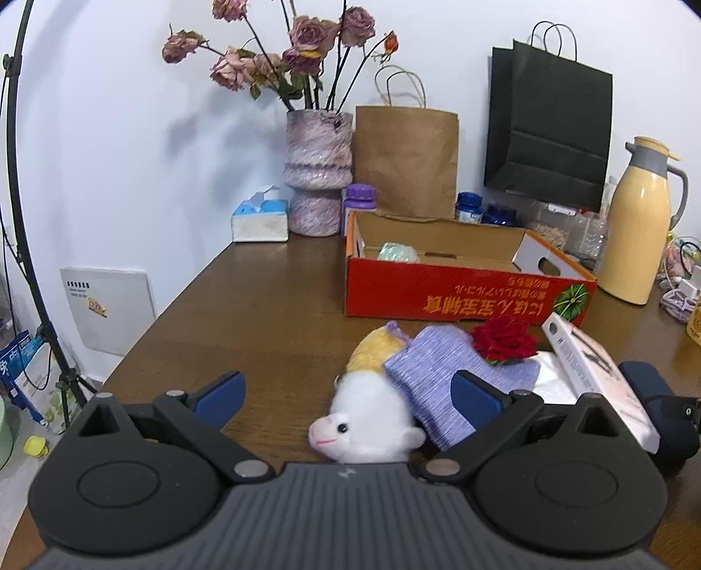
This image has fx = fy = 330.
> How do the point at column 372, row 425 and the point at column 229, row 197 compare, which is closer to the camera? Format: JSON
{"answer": "point at column 372, row 425"}
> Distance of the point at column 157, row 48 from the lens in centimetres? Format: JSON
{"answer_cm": 51.5}
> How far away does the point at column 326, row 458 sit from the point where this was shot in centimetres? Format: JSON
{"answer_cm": 19.6}
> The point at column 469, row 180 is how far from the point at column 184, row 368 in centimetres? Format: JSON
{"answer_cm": 64.4}
